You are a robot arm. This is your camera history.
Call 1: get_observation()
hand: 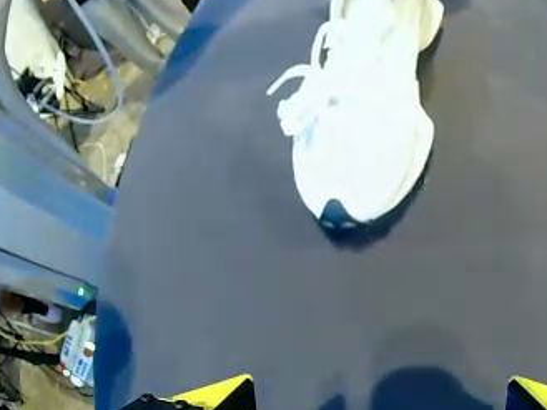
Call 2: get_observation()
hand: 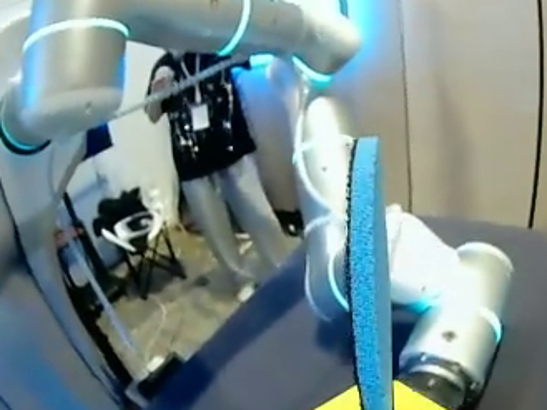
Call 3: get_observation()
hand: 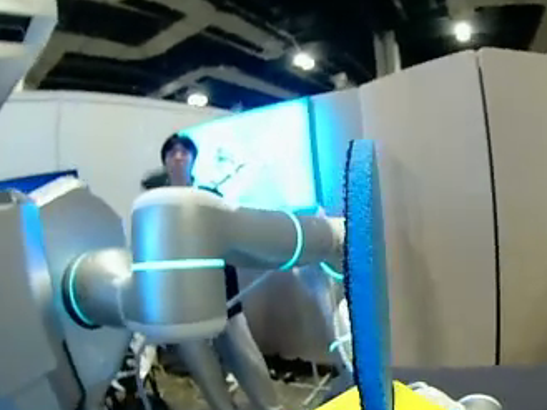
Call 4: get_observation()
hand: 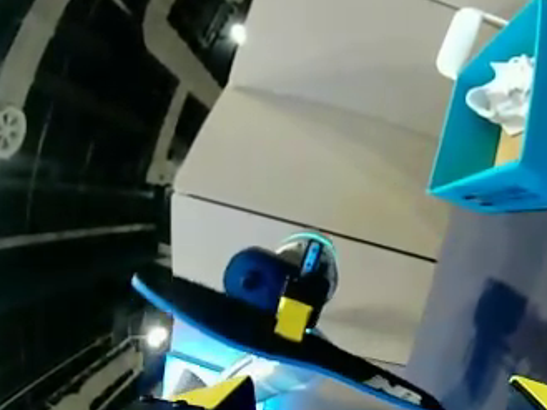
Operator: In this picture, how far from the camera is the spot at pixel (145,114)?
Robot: Estimated at 183.8 inches.
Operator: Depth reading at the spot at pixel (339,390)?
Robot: Looks like 74.8 inches.
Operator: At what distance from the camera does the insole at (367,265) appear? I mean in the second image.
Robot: The camera is 3.2 inches from the insole at (367,265).
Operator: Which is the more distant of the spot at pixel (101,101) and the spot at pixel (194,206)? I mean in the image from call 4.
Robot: Probably the spot at pixel (101,101).
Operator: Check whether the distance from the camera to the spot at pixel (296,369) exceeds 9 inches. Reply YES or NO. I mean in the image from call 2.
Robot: YES
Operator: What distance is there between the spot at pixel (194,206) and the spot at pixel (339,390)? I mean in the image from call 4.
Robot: They're about 54.3 inches apart.
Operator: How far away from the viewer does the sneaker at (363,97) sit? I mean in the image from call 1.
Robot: I'd say 9.3 inches.
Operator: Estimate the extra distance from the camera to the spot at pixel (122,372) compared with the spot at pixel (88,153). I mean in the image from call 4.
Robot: About 45.4 inches.
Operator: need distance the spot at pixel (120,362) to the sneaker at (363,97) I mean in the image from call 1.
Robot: I get 13.2 inches.
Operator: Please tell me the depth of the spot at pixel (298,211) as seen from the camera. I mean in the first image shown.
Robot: It's roughly 11.8 inches from the lens.
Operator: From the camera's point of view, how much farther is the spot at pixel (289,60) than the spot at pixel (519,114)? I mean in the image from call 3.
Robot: That's about 149.9 inches.
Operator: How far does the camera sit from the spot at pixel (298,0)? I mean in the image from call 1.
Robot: That's 17.9 inches.
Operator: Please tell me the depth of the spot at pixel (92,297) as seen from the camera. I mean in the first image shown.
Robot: Depth: 31.7 inches.
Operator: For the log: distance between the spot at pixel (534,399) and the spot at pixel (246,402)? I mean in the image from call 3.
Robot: Somewhere around 70.4 inches.
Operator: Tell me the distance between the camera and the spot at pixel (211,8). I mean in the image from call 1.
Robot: The camera is 21.3 inches from the spot at pixel (211,8).
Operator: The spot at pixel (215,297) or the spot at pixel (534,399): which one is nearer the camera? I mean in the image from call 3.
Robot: Closer: the spot at pixel (215,297)
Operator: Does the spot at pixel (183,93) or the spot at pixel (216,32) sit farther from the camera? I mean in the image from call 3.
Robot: Farther: the spot at pixel (183,93)
